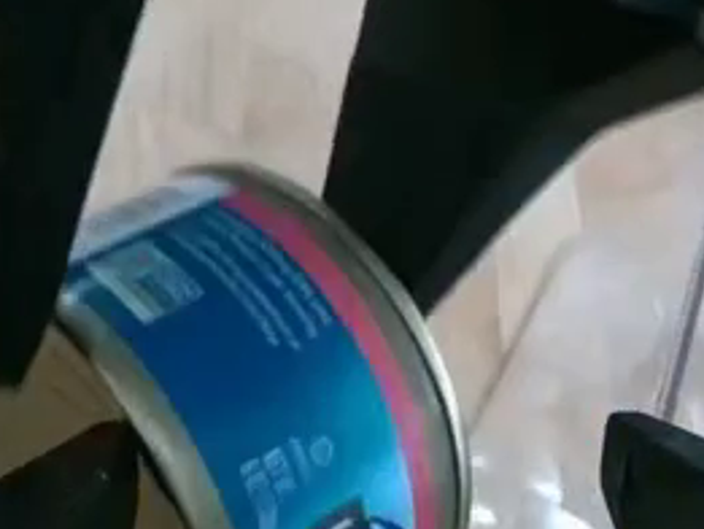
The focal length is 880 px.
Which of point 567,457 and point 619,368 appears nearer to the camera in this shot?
point 567,457

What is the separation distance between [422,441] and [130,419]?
0.132 ft

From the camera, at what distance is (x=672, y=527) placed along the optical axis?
0.301 ft

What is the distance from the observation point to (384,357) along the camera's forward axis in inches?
4.60

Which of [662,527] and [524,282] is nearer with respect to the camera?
[662,527]

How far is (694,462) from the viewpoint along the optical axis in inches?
3.48

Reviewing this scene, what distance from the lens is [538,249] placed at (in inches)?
12.13

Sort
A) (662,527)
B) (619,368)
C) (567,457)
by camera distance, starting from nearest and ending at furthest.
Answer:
1. (662,527)
2. (567,457)
3. (619,368)

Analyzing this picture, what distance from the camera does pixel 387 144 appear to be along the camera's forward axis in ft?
0.46

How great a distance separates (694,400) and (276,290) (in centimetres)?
25.2

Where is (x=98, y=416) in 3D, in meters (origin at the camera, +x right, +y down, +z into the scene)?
(-0.032, 0.019, 0.108)

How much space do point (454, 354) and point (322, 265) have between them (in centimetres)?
14.4

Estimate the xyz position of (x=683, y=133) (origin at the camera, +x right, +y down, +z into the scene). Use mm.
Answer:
(158, -62, 432)

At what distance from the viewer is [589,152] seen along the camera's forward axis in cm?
36.5

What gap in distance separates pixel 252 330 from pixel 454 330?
0.16 metres

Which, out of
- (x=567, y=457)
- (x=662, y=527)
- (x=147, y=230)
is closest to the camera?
(x=662, y=527)

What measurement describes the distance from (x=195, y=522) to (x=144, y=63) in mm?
169

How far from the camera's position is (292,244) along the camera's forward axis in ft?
0.39

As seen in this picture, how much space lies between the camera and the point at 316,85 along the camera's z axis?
280mm

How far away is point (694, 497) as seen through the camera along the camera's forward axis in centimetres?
8.7

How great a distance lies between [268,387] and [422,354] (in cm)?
2.5

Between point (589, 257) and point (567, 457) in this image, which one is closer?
point (567, 457)

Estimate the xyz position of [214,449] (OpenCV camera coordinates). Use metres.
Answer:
(-0.016, 0.022, 0.101)
